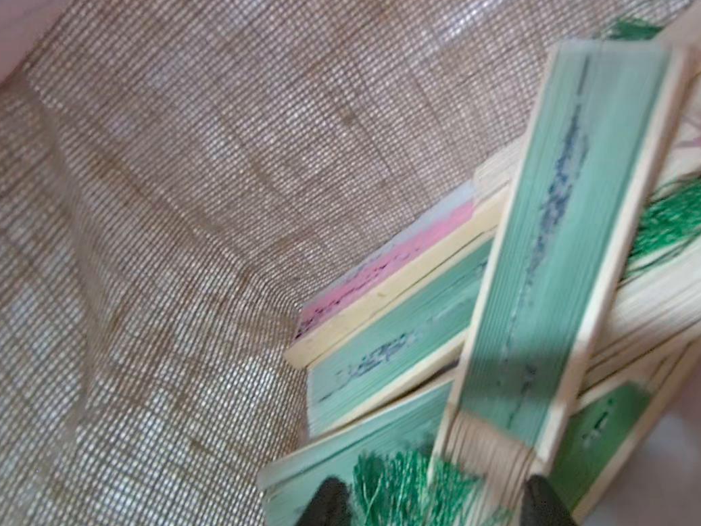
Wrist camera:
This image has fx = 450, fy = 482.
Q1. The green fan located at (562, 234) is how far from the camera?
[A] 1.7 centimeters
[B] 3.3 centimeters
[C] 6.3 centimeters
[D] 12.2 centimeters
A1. D

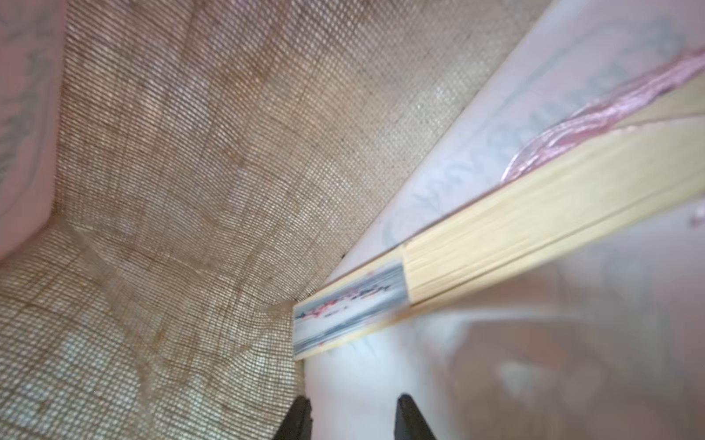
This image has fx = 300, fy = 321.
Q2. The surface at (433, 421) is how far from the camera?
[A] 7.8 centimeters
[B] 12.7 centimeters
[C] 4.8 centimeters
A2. B

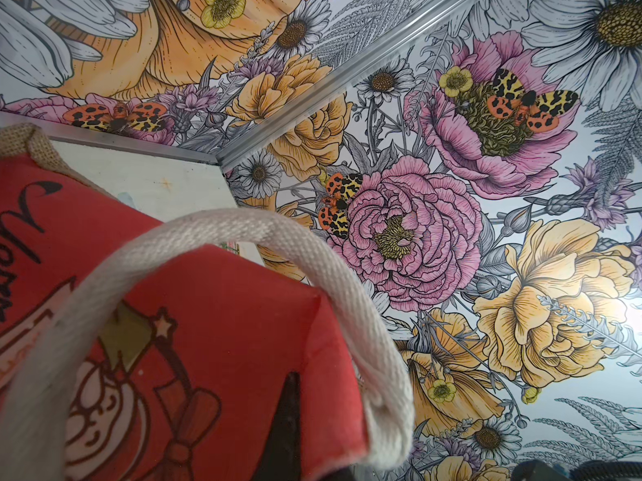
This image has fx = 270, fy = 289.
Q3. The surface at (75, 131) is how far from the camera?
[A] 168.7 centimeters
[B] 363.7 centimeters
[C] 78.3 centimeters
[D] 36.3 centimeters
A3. D

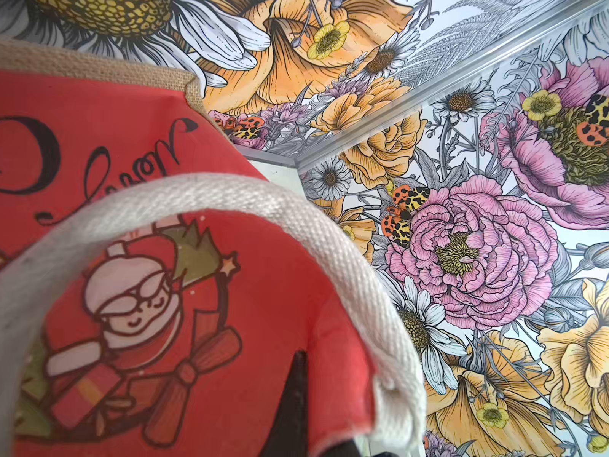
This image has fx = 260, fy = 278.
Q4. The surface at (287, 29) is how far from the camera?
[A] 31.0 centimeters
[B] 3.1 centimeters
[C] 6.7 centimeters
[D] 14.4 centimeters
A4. A

